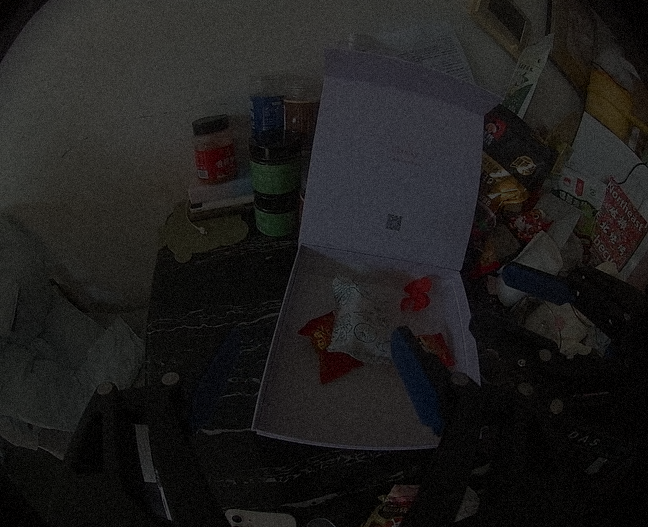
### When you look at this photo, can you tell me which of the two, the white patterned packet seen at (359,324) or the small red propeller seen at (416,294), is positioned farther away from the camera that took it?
the small red propeller

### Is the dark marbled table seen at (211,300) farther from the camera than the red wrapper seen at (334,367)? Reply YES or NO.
YES

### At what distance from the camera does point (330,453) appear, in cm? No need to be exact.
about 20 cm

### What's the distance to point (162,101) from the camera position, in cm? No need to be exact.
about 29 cm

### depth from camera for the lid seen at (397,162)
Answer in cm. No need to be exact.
about 27 cm

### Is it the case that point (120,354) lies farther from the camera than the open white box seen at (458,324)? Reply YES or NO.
YES

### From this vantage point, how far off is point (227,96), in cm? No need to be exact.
about 32 cm

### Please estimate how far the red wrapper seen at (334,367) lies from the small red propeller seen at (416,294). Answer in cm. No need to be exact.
about 14 cm

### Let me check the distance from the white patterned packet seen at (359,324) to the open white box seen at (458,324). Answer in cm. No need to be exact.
about 15 cm

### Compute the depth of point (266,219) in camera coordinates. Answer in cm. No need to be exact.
about 37 cm

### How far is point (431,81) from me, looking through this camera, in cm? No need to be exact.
about 22 cm

